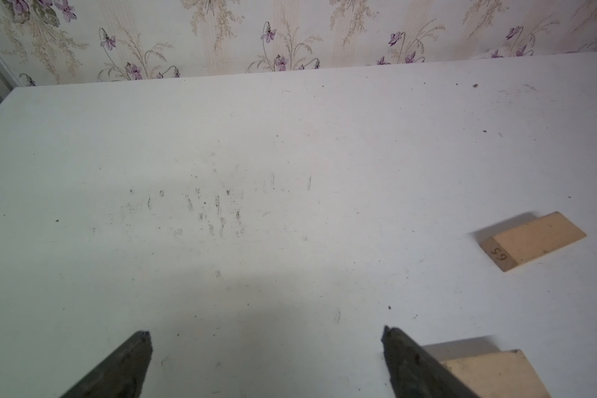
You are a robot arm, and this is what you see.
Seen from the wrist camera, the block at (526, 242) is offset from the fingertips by 7.9 in to the right.
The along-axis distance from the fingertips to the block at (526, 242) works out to 3.6 in.
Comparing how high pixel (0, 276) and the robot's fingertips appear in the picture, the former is higher.
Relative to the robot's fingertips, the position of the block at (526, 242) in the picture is higher.
